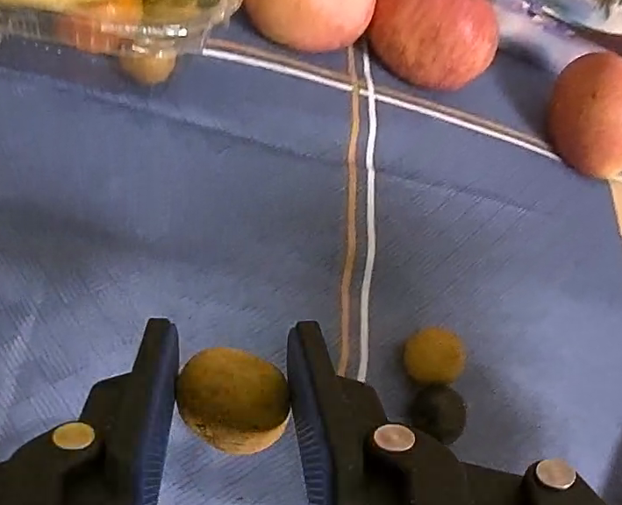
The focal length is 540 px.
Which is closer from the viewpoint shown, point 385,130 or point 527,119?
point 385,130

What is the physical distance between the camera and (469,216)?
27.7cm

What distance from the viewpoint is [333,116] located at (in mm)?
271

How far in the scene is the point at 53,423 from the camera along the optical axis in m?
0.173

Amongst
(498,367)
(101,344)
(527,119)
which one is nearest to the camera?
(101,344)

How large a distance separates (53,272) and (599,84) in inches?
12.43

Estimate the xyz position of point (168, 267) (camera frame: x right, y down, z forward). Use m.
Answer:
(-0.057, 0.007, 0.212)

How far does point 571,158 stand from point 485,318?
140 millimetres

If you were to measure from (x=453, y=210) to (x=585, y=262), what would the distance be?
0.099m

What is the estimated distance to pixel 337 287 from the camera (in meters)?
0.235

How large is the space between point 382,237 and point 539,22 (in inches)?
8.71

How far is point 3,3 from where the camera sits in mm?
189

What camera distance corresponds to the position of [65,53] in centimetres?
23.1

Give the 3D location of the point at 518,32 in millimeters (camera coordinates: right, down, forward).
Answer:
(156, -152, 347)

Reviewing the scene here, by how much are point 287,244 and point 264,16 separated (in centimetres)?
12.3

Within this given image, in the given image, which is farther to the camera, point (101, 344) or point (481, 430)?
point (481, 430)

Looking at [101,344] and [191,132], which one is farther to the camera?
[191,132]

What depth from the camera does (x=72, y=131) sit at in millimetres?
219

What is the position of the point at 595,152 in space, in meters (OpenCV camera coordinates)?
(0.182, -0.057, 0.304)

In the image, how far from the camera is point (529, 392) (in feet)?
0.815

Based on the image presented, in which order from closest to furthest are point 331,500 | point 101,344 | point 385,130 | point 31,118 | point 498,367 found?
point 331,500 → point 101,344 → point 31,118 → point 498,367 → point 385,130

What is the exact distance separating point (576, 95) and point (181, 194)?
0.246 m

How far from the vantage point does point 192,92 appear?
0.814ft
